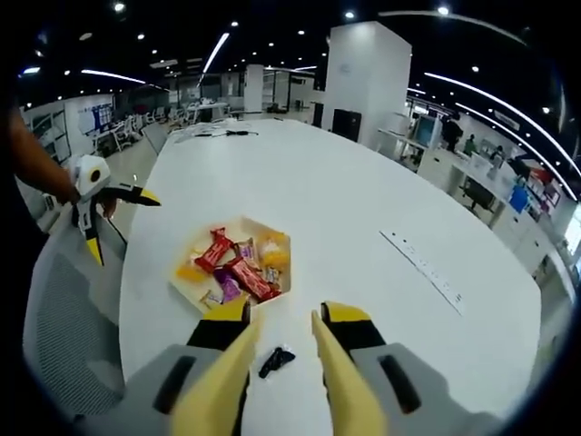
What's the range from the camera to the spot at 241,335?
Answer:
Depth: 2.7 inches.
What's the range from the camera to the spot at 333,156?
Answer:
Depth: 33.4 inches.
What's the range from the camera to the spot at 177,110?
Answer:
Depth: 188.2 inches.
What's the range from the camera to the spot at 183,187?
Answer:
Depth: 21.2 inches.
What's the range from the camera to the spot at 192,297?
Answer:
Depth: 9.9 inches.
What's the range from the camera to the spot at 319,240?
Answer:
Depth: 15.5 inches.
